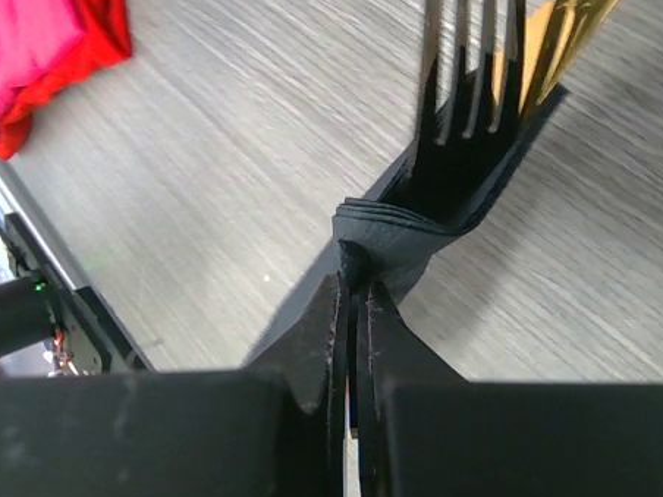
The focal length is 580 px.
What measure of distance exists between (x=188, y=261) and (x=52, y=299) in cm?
24.1

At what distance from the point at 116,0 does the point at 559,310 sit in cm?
27.4

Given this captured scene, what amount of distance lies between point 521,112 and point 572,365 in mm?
97

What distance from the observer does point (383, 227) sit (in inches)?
4.88

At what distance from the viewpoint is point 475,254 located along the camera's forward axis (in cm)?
19.6

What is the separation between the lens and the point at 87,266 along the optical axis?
477 millimetres

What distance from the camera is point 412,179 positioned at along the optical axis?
0.127 meters

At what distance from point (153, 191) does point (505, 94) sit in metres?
0.276

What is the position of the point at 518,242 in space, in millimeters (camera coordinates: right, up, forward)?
(60, 2, 182)

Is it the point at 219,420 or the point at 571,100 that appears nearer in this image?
the point at 219,420

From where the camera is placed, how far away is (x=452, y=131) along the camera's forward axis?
124 mm

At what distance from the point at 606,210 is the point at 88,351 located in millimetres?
459

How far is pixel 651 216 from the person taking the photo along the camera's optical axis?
0.149 m

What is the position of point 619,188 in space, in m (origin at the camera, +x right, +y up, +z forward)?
(0.080, 0.017, 0.154)

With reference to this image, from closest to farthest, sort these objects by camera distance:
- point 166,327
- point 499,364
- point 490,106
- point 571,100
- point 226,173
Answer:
1. point 490,106
2. point 571,100
3. point 499,364
4. point 226,173
5. point 166,327

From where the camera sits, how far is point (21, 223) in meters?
0.564

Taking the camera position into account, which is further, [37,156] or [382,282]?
[37,156]

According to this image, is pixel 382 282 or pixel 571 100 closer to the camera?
pixel 382 282

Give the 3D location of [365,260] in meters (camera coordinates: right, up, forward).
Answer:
(0.008, -0.003, 0.130)

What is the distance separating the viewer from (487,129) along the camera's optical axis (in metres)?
0.123

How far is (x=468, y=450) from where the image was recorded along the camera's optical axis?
0.105ft

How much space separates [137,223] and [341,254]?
0.284 m

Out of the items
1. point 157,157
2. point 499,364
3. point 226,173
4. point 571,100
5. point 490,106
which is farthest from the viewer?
point 157,157
